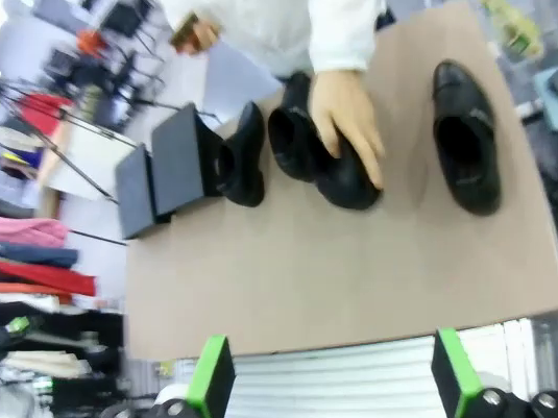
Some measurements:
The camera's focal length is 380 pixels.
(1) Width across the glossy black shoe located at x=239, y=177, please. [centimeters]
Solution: 9.4 cm
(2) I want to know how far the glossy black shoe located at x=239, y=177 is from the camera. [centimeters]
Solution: 75.0 cm
